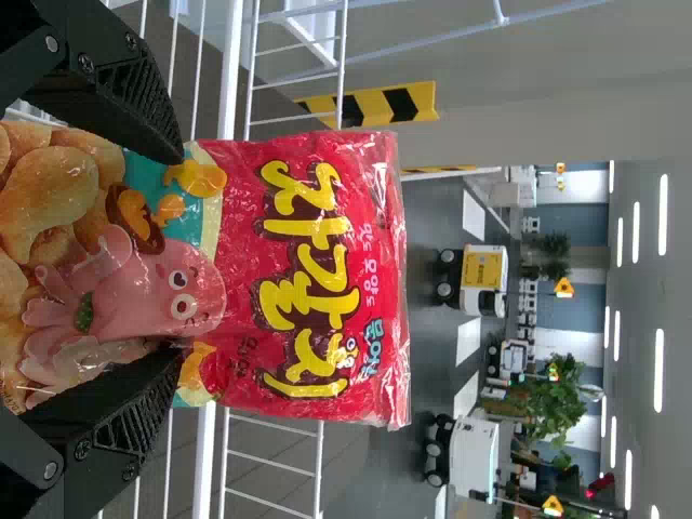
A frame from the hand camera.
- the red plastic snack bag estimated length: 0.129 m.
- true width of the red plastic snack bag: 0.086 m.
- distance from camera to the red plastic snack bag: 0.183 m.
